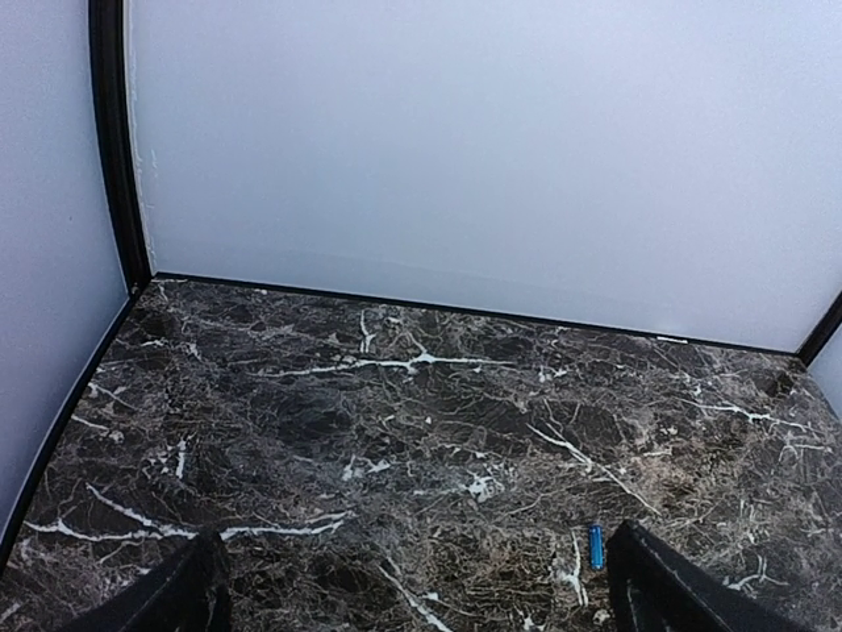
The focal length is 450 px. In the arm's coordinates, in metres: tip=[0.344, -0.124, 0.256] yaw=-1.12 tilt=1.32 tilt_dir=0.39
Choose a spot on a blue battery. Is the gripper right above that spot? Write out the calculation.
Blue battery: at (595, 532)
Spot straight below the gripper: below the picture
Gap right in the picture: about 0.208 m
Gap up in the picture: about 0.115 m
Picture right, in the arm's axes = (cos(yaw), sin(yaw)) = (cos(-1.12), sin(-1.12)) = (0.436, -0.900)
Picture up, in the arm's axes = (-sin(yaw), cos(yaw)) = (0.900, 0.436)
Move = gap right * picture right + gap up * picture up = 0.208 * (0.436, -0.900) + 0.115 * (0.900, 0.436) = (0.194, -0.137) m
Goal = tip + move = (0.344, -0.124) + (0.194, -0.137) = (0.538, -0.261) m
Distance to move = sqrt(0.194^2 + (-0.137)^2) = 0.237 m
Lined up (within 0.02 m)? 0.237 >= 0.02, so no
